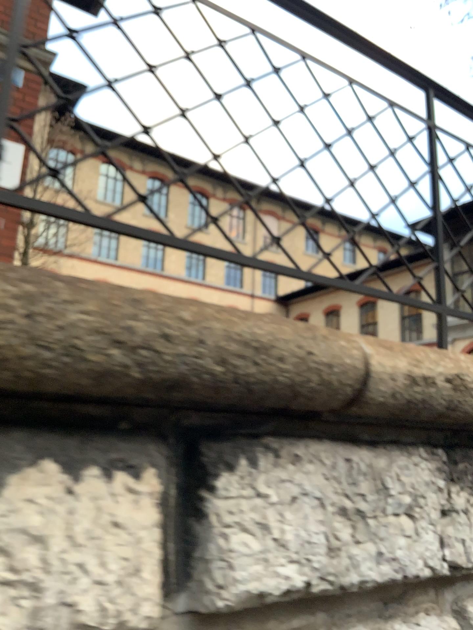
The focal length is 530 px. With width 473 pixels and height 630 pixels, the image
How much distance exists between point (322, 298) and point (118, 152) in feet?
2.13

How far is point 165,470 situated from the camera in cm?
105

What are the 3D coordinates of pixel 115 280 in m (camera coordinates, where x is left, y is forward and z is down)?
(0.23, 1.02, -0.05)

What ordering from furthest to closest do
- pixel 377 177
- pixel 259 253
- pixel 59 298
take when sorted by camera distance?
1. pixel 377 177
2. pixel 259 253
3. pixel 59 298

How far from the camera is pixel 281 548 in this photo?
107 centimetres

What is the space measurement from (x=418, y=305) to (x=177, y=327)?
3.16 ft

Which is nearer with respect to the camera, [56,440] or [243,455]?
[56,440]

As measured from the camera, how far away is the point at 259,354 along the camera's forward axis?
1.02m

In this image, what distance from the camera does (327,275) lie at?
1448mm

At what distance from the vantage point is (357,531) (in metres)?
1.19

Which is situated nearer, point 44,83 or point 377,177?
point 44,83

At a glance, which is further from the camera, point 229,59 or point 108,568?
point 229,59

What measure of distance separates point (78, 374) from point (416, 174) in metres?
1.37

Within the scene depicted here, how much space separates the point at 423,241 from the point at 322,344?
2.62 feet

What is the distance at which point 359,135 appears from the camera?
1643 millimetres

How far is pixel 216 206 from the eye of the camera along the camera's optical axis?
1.28 meters

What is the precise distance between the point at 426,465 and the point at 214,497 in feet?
2.08

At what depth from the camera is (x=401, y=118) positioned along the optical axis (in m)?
1.77

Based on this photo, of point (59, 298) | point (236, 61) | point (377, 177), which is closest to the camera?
point (59, 298)

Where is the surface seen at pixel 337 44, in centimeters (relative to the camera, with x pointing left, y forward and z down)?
(-33, 170, -84)

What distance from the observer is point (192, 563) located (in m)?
1.01

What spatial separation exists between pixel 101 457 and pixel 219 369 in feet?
0.85

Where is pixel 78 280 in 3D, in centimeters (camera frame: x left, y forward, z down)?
(26, 88, -5)
